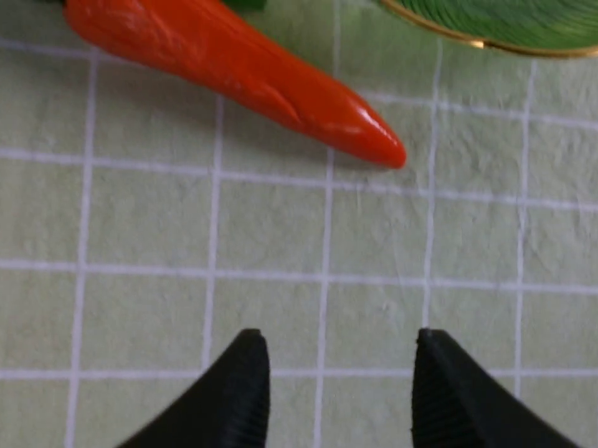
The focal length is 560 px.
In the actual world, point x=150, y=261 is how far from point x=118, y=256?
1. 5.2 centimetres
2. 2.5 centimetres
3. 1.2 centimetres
3.

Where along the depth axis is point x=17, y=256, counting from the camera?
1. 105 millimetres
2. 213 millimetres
2.

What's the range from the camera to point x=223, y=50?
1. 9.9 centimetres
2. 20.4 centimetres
2.

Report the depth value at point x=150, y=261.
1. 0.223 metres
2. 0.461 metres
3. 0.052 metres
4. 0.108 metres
1.

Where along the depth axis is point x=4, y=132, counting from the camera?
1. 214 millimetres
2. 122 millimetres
1.

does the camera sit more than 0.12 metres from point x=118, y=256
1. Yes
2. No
1.

